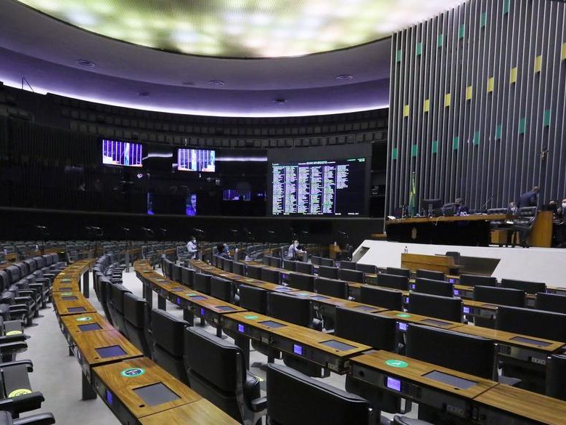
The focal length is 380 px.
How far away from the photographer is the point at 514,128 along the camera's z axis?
1093 centimetres

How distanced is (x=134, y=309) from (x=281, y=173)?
1521cm

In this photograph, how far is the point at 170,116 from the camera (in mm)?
18262

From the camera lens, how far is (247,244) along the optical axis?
1694 centimetres

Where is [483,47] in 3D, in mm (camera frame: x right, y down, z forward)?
(5705, -4736, 11685)

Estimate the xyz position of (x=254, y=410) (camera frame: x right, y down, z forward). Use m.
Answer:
(-0.15, 1.01, 1.96)

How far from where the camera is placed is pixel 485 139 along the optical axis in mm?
11590

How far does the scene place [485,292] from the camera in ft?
14.1

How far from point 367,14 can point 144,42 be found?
7691 mm

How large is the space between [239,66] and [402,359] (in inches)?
604

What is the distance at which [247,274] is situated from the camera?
21.6 feet

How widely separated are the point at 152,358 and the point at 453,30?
520 inches

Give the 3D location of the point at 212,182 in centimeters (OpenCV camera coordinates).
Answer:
(-331, -139, 1770)

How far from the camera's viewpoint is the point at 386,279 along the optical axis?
5.50 meters

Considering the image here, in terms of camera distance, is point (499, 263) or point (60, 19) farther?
point (60, 19)

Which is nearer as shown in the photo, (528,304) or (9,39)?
(528,304)

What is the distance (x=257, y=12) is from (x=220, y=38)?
223 centimetres

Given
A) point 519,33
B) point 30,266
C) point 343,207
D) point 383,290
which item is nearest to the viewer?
point 383,290

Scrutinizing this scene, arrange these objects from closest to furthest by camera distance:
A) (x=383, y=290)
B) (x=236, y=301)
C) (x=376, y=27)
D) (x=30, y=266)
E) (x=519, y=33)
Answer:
(x=383, y=290)
(x=236, y=301)
(x=30, y=266)
(x=519, y=33)
(x=376, y=27)

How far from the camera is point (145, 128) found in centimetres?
1754

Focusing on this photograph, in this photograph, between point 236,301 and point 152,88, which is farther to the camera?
point 152,88

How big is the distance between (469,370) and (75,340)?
93.8 inches

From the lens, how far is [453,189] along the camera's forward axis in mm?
12411
